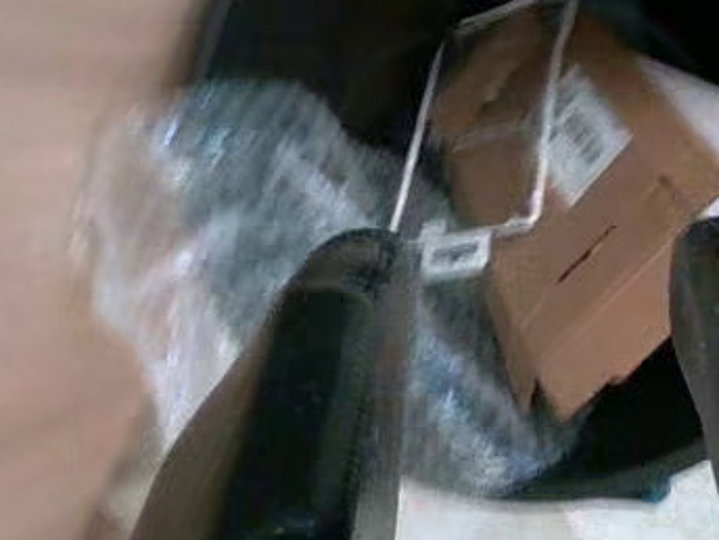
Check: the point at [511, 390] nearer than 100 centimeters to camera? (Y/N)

Y

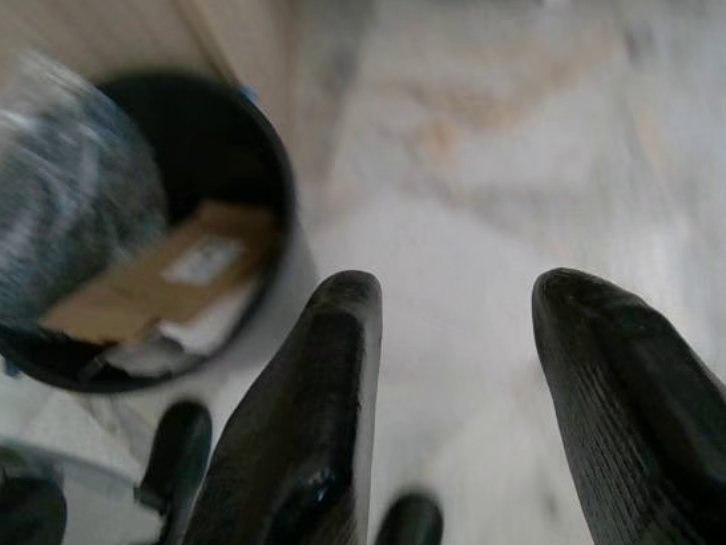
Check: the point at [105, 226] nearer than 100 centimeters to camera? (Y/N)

Y

